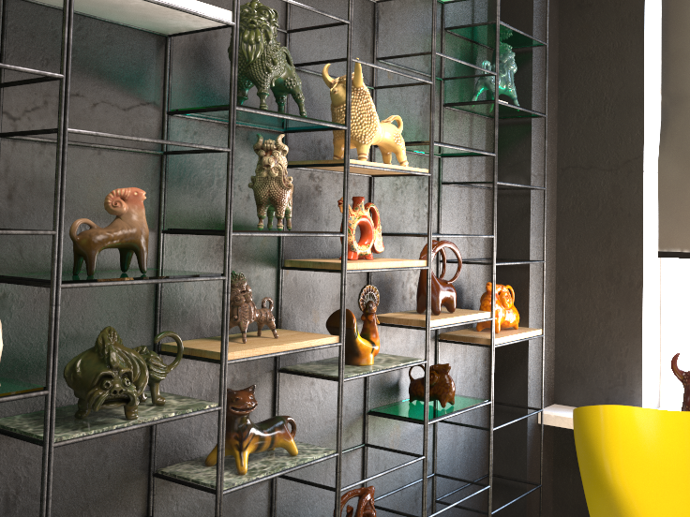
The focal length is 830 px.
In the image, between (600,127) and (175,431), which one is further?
(600,127)

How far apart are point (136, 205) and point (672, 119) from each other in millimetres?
2647

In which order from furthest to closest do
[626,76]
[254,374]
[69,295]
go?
[626,76] → [254,374] → [69,295]

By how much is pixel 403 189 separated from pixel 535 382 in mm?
1251

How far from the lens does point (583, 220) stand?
157 inches

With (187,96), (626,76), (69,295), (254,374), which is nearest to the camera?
(69,295)

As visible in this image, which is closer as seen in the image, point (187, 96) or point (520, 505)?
point (187, 96)

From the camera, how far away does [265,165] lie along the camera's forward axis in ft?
7.76

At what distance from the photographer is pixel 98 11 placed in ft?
6.89

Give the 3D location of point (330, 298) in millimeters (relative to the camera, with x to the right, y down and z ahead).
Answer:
(-50, 140, 2986)

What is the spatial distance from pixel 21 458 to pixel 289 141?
4.11ft

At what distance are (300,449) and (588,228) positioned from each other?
202 cm

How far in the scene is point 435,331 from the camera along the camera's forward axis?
3.56 m

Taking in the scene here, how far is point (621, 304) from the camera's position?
3.89m

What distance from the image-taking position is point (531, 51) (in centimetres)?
382

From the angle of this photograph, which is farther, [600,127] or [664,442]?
[600,127]

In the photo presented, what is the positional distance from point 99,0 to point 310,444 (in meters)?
1.47

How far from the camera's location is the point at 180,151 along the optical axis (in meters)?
2.31

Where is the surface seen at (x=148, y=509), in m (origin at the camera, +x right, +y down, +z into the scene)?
(-0.54, 0.69, 2.39)

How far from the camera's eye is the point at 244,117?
243 cm

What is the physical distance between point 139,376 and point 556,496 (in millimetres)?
2740

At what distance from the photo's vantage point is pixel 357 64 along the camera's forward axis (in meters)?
2.67

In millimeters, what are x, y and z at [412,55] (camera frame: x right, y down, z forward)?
(252, -755, 3028)
